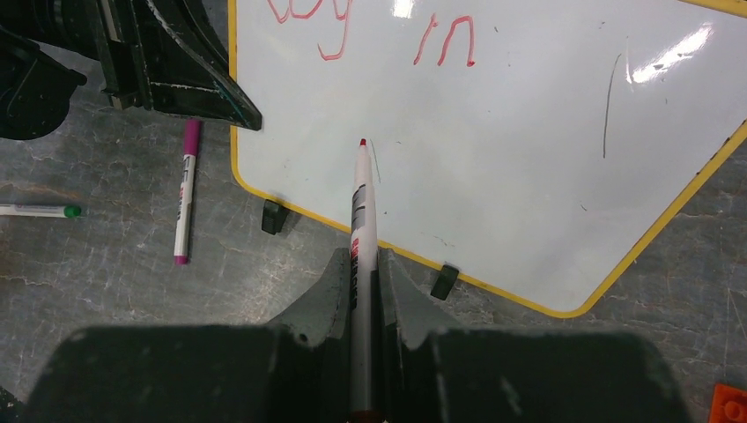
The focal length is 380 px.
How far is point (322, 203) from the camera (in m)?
0.31
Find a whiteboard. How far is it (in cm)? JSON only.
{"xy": [545, 110], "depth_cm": 22.5}
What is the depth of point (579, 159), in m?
0.24
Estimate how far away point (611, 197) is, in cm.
24.4
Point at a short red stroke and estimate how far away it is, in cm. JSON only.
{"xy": [460, 19], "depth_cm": 20.9}
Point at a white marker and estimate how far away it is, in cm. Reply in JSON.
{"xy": [364, 240], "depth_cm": 14.3}
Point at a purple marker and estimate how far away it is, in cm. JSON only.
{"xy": [188, 211], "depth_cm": 34.0}
